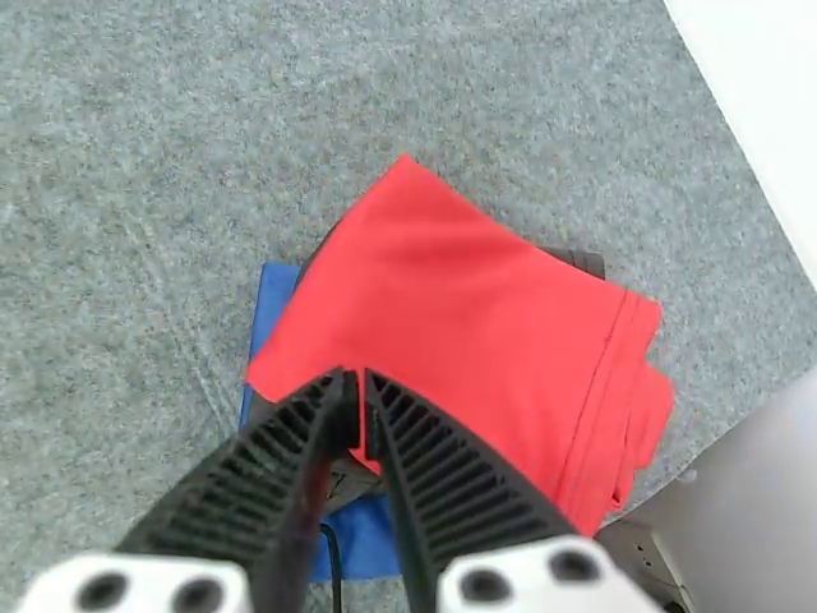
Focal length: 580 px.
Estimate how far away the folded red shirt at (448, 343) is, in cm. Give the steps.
Real size ~ 18.5 cm
Endpoints: (311, 263), (650, 461)
Size in the image = sqrt((650 - 311)**2 + (461 - 263)**2) = 393 px
Distance = focal length * real size / size in the image = 580 * 18.5 / 393 = 27.3 cm
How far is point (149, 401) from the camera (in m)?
0.290
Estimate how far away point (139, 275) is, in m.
0.299
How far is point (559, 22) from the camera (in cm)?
38.8
